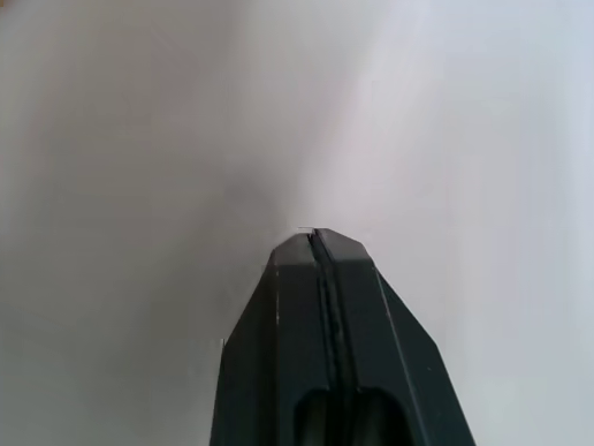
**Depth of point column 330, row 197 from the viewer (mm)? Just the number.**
123

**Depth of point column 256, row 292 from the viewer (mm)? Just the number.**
71

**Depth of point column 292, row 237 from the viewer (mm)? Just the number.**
87

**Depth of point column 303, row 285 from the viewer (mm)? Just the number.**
70

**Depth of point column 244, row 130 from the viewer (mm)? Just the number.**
120

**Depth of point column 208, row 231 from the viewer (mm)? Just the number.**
105

